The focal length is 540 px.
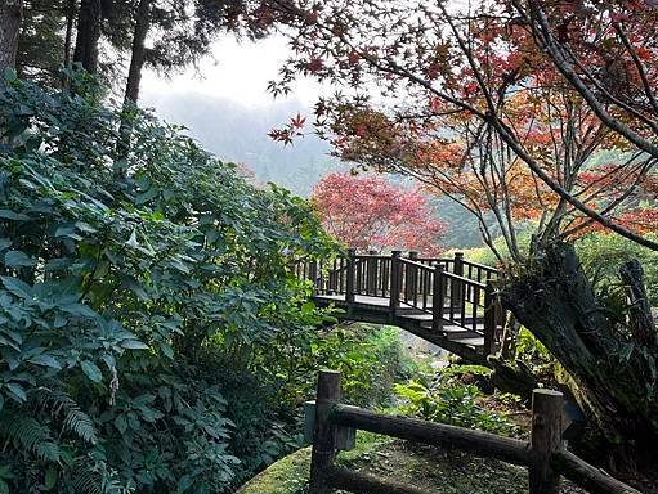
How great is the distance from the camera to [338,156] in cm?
602

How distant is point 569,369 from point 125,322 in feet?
8.74

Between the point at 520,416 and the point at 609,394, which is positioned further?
the point at 520,416

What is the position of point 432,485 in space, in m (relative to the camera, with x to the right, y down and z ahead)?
(0.60, 1.38, 3.15)

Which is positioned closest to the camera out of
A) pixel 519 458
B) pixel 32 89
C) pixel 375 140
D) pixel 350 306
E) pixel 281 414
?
pixel 519 458

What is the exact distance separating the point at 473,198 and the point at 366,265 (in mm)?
2371

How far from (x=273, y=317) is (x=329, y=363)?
0.95m

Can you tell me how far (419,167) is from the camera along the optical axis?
6.83 meters

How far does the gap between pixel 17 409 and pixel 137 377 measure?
687 mm

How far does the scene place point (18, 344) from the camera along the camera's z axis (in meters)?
1.68

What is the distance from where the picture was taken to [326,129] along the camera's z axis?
15.7 feet

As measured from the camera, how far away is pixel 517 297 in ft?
11.5

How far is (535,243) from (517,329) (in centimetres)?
205

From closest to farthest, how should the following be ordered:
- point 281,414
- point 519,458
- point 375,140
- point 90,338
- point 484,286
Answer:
point 90,338 → point 519,458 → point 281,414 → point 375,140 → point 484,286

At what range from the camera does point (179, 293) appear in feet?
8.86

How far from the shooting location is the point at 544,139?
6285 millimetres

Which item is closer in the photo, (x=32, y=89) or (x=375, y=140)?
(x=32, y=89)

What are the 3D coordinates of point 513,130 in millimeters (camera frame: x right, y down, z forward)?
(2039, -1292, 6045)

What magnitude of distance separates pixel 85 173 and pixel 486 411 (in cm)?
317

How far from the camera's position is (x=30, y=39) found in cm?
940

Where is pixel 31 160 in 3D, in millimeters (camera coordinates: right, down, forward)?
(-1338, -391, 2388)

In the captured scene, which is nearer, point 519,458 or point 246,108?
point 519,458

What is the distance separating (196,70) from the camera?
8481 millimetres
